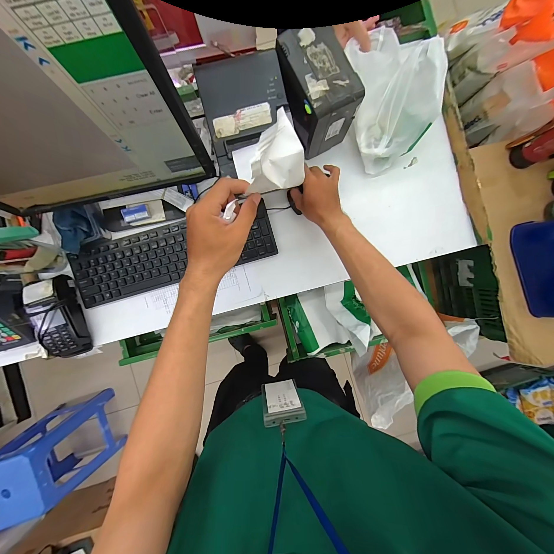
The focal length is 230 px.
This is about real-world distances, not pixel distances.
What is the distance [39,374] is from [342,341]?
68.20 inches

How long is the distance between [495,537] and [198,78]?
1.942 ft

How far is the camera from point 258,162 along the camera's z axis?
212 mm

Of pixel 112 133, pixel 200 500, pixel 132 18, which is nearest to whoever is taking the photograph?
pixel 132 18

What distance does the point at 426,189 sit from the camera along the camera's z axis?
52.7 centimetres

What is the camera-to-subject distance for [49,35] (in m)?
0.205

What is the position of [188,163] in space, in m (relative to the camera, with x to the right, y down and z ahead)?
(-0.144, -0.185, 0.381)

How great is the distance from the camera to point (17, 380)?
1.305 metres

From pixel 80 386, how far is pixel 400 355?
1.929m

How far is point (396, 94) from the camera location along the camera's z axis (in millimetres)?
449

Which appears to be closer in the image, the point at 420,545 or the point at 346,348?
the point at 420,545

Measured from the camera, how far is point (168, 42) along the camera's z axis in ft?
1.200

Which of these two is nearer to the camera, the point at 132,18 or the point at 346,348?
the point at 132,18

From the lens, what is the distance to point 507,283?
0.529 m

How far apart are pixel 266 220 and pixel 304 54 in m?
0.276

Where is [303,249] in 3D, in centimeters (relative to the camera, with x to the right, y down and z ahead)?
(6.3, -6.5, 54.5)

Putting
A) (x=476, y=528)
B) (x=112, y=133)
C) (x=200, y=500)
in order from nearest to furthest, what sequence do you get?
(x=476, y=528)
(x=200, y=500)
(x=112, y=133)

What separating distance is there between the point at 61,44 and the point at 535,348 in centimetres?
91.1

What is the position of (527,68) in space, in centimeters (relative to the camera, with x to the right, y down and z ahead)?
(50.0, -41.7, 46.9)

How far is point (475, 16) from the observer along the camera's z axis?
0.584m

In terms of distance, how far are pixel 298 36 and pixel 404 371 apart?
518mm

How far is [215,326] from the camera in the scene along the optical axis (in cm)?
72.0

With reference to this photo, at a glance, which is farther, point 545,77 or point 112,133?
point 545,77
